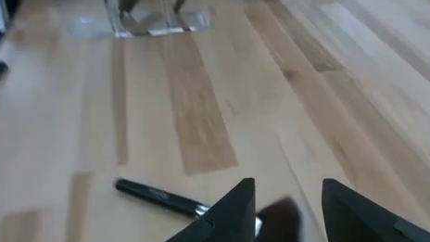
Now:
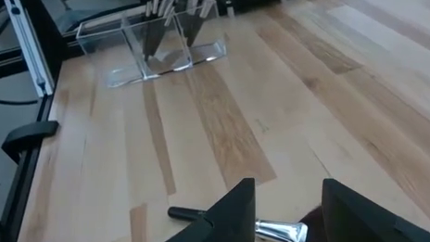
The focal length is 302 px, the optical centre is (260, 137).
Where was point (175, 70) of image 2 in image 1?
[151, 33]
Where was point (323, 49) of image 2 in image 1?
[309, 43]
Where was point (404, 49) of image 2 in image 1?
[386, 59]
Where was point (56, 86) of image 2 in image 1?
[11, 24]
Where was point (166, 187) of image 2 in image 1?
[118, 157]
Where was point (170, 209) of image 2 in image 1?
[120, 181]
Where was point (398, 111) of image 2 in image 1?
[371, 120]
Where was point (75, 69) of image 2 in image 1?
[37, 9]
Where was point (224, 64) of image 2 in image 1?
[205, 37]
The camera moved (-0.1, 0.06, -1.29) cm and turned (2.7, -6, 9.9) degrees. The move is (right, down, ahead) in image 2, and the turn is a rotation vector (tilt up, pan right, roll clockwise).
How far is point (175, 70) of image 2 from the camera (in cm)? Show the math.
Match in image 1: (151, 33)
Lens distortion: small
Without the rotation = (151, 33) rotated by (-2.7, 6, -9.9) degrees = (173, 68)
Disparity in x = 173 − 175 = -2 px, too small to triangulate
Estimated depth ≈ 43.2 cm
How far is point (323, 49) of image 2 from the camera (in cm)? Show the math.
Match in image 1: (309, 43)
Lens distortion: small
Without the rotation = (309, 43) rotated by (-2.7, 6, -9.9) degrees = (325, 47)
Disparity in x = 325 − 323 = 2 px, too small to triangulate
Estimated depth ≈ 42.2 cm
